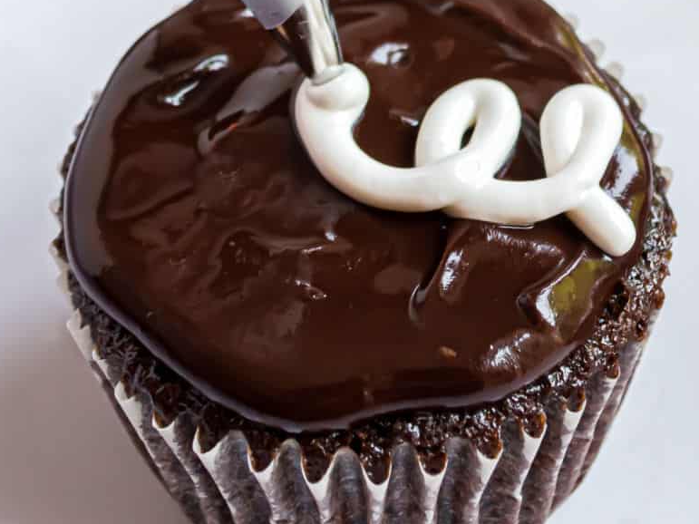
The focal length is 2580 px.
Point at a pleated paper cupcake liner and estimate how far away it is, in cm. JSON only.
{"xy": [361, 495], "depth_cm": 28.6}
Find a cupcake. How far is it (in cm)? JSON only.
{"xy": [353, 301], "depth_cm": 28.3}
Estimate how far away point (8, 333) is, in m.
0.338
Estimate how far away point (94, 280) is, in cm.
29.2
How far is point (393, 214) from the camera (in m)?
0.290
